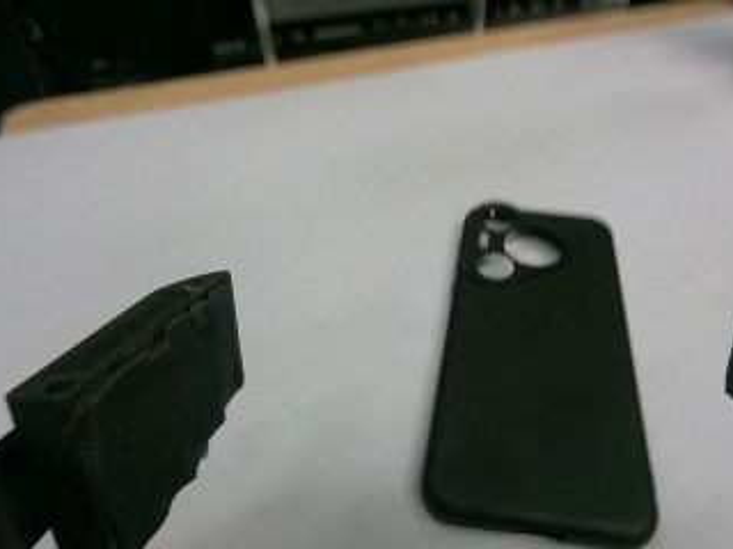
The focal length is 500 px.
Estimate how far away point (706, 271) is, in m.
0.253
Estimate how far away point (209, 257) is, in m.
0.251
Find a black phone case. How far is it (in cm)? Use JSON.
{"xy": [537, 463], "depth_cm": 16.9}
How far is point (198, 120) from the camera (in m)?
0.349
